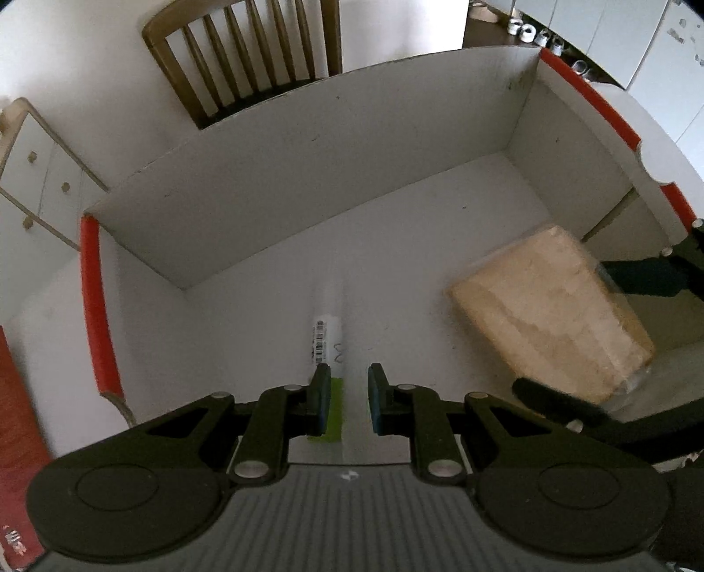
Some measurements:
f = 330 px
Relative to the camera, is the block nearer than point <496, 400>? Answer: No.
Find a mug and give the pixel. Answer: Mug not found.
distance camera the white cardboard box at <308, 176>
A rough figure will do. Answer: 0.17 meters.
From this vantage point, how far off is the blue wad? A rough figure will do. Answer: No blue wad in this image.
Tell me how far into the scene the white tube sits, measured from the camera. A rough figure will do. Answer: 0.18 meters.
